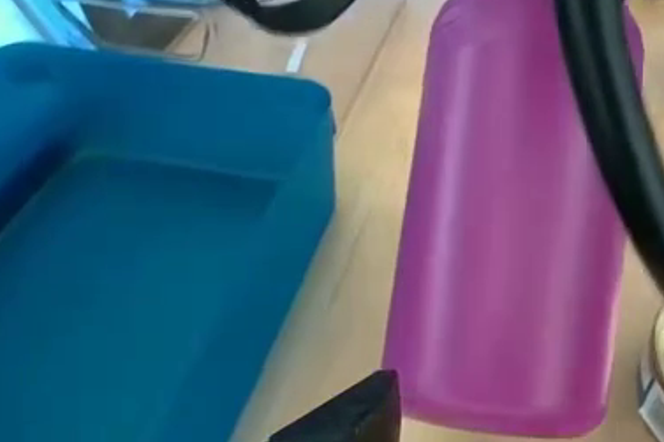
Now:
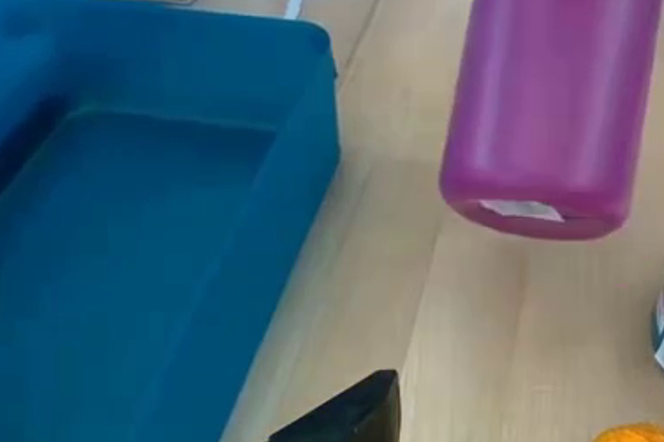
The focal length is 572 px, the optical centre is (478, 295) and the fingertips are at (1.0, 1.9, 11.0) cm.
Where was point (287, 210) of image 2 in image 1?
[285, 256]
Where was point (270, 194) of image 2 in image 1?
[269, 243]
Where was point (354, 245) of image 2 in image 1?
[349, 289]
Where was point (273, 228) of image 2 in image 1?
[272, 273]
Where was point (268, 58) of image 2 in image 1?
[271, 114]
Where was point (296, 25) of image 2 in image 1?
[300, 84]
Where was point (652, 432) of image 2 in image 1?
out of view
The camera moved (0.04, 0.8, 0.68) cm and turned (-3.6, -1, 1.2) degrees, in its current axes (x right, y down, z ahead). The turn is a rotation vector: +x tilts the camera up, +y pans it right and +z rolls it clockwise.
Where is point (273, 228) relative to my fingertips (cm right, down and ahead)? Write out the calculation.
Same point in image 1: (272, 273)
Lens distortion: small, but the parallax is too slight for a reliable depth
Depth ≈ 25.0 cm
Right of the camera = (x - centre x) · depth / focal length = (273 - 478) · 25.0 / 572 = -9.0 cm
Down from the camera = (y - centre y) · depth / focal length = (228 - 295) · 25.0 / 572 = -2.9 cm
Offset = (right, down, depth) - fingertips = (-9.0, -2.9, 25.0) - (1.0, 1.9, 11.0) = (-10.0, -4.8, 14.0) cm
Would the fingertips close on that exact spot? no
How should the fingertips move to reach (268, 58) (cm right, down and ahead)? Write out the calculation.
Same point in image 1: (271, 114)
Lens distortion: small
Without the rotation = (271, 114) rotated by (3.6, 1, -1.2) degrees = (274, 79)
Shift in y = 79 - 58 = 21 px
Pixels from centre = 79 - 295 = -216 px
Depth = (focal length · move down - pixels from centre · move ahead) / shift = (572 · 0.8 - (-216) · 0.68) / 21 = (457.6 - (-146.88)) / 21 = 604.48 / 21 = 28.8 cm
Right of the camera = (x - centre x) · depth / focal length = (268 - 478) · 28.8 / 572 = -10.6 cm
Down from the camera = (y - centre y) · depth / focal length = (58 - 295) · 28.8 / 572 = -11.9 cm
Offset = (right, down, depth) - fingertips = (-10.6, -11.9, 28.8) - (1.0, 1.9, 11.0) = (-11.6, -13.8, 17.8) cm
Would the fingertips close on that exact spot? no
